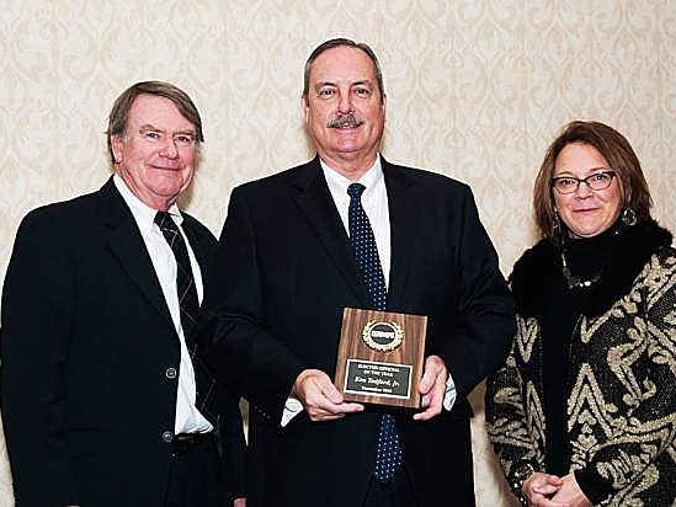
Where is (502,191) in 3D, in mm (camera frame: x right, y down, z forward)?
(637, -240, 4245)

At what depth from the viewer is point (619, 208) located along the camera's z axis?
2.91m

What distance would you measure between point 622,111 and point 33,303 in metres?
2.58

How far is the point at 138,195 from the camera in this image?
3.00 metres

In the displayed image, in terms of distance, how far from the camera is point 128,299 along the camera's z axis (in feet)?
9.21

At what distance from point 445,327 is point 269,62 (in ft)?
5.19

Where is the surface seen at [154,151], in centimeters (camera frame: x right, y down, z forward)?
(-49, -27, 298)

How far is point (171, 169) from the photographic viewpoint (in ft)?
9.83

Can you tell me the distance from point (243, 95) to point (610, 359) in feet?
5.94

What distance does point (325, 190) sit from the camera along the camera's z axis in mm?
2878

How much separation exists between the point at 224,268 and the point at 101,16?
4.76 ft

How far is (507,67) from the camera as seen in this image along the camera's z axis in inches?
167

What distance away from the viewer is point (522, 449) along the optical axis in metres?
2.90

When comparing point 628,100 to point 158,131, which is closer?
point 158,131

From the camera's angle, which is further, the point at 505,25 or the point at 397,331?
the point at 505,25

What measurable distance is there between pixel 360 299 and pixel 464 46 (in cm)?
180

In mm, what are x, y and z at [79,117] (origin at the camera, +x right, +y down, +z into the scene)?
(-901, -474, 3853)

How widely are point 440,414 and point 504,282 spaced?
0.43 metres

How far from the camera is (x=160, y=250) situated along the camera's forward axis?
2.96 metres

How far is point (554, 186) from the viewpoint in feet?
9.82

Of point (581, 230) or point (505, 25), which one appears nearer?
point (581, 230)
